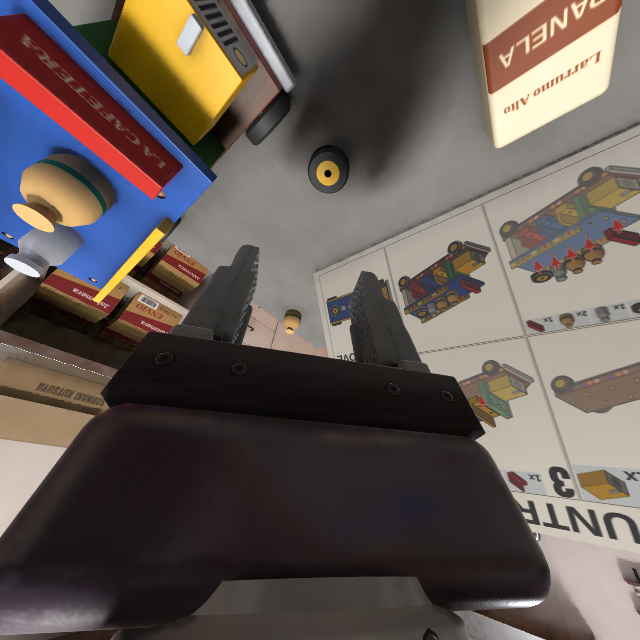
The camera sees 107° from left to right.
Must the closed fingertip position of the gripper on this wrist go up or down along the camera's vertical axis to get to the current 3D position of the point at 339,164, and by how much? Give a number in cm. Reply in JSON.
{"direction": "up", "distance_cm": 11.7}

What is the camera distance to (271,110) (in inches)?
6.68

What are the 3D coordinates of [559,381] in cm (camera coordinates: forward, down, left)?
(19.2, 5.1, -19.7)

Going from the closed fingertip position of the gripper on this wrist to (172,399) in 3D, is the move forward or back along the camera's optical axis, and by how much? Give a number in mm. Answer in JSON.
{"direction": "back", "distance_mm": 101}

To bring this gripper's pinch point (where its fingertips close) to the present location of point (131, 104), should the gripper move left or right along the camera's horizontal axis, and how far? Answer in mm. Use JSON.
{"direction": "left", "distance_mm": 80}

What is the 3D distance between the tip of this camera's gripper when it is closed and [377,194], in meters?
0.16

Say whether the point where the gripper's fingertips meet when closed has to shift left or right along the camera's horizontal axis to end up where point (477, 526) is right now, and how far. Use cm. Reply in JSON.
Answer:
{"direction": "right", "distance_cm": 3.9}

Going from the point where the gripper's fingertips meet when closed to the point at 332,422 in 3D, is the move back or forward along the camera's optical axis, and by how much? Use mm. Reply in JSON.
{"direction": "back", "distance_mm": 93}

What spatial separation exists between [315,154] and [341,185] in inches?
1.41

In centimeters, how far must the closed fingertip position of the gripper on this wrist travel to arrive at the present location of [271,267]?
22.0

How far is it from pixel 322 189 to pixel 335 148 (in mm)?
36

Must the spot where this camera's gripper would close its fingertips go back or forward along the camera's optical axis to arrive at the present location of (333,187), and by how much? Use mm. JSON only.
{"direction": "forward", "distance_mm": 82}

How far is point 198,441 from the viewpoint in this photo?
4.5cm

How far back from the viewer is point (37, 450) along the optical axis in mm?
1110

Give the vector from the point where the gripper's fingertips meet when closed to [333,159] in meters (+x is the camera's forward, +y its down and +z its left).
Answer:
(0.062, -0.119, -0.020)

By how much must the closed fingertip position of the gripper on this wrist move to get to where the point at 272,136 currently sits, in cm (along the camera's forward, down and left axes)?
(6.4, -14.2, 3.6)

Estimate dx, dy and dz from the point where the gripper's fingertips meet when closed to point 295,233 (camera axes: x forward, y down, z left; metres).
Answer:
(0.147, -0.084, 0.023)

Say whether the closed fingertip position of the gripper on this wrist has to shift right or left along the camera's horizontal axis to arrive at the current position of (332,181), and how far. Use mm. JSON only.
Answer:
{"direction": "right", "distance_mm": 20}

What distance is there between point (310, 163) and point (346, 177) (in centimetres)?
3.6

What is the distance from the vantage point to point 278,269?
0.36m
